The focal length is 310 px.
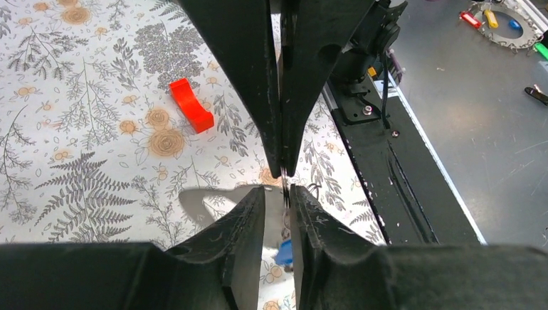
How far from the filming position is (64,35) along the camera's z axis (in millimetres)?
461

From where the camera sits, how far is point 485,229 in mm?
394

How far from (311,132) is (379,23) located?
0.163m

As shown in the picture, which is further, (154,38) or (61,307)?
(154,38)

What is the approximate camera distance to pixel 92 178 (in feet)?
1.188

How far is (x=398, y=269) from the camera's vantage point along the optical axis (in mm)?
31

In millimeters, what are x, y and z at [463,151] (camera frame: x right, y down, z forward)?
(286, -6, 452)

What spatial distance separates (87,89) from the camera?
0.420 m

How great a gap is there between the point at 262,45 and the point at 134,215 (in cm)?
31.9

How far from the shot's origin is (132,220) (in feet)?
1.134

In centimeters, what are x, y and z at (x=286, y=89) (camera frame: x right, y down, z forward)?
(0.4, -2.3, 10.7)

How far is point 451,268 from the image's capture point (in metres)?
0.031

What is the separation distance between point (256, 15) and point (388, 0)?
0.330 m

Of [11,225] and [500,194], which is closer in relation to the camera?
[11,225]

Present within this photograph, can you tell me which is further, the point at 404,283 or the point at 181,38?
the point at 181,38

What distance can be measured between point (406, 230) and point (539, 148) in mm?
297

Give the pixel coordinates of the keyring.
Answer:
(283,183)

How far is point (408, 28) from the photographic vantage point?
58.0 cm
